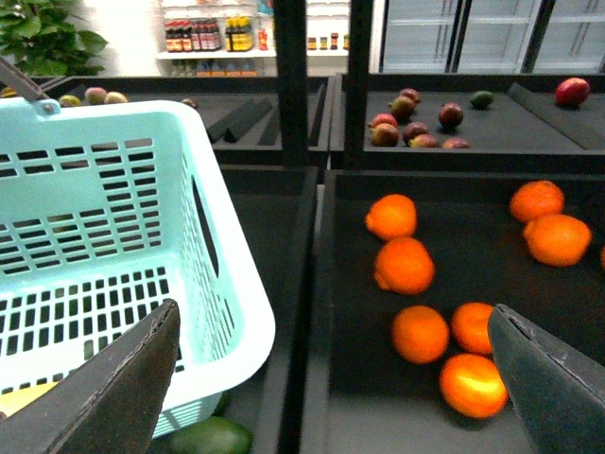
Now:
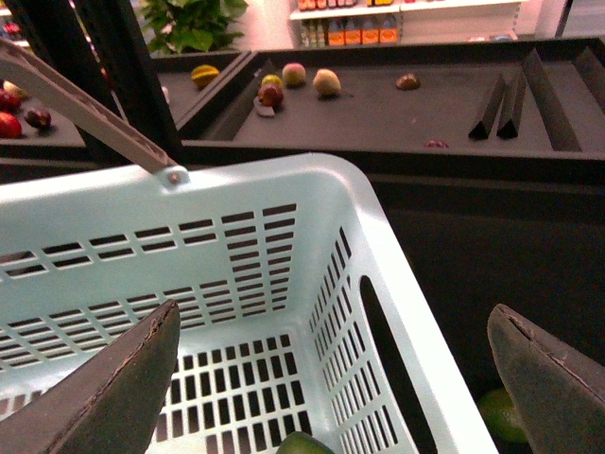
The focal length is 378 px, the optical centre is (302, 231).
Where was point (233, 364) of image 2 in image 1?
[113, 289]
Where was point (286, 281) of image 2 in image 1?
[157, 215]
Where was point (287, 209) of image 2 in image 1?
[145, 143]
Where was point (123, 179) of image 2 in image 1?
[6, 105]
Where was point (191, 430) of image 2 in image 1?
[73, 341]
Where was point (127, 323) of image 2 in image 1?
[14, 250]
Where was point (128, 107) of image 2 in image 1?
hidden
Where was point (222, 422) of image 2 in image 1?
[98, 330]
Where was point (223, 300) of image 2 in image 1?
[103, 231]
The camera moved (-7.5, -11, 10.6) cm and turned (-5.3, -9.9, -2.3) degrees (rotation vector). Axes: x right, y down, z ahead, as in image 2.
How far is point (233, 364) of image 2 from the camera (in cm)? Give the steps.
Same point in image 1: (113, 289)
Lens distortion: small
Corrected for the turn = (113, 289) rotated by (5.3, 9.9, 2.3) degrees = (189, 245)
Parallax in y = 245 - 364 = -119 px
Pixels from centre = 245 - 231 = 14 px
Depth = (focal length * move down - pixels from centre * move ahead) / parallax = (378 * (-11) - 14 * 10.6) / (-119) = (-4158 - 148.4) / (-119) = -4306.4 / (-119) = 36.2 cm
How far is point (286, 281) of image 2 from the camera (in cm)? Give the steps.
Same point in image 1: (157, 215)
Lens distortion: small
Corrected for the turn = (157, 215) rotated by (5.3, 9.9, 2.3) degrees = (228, 177)
Parallax in y = 177 - 281 = -104 px
Pixels from centre = 177 - 231 = -54 px
Depth = (focal length * move down - pixels from centre * move ahead) / parallax = (378 * (-11) - (-54) * 10.6) / (-104) = (-4158 - (-572.4)) / (-104) = -3585.6 / (-104) = 34.5 cm
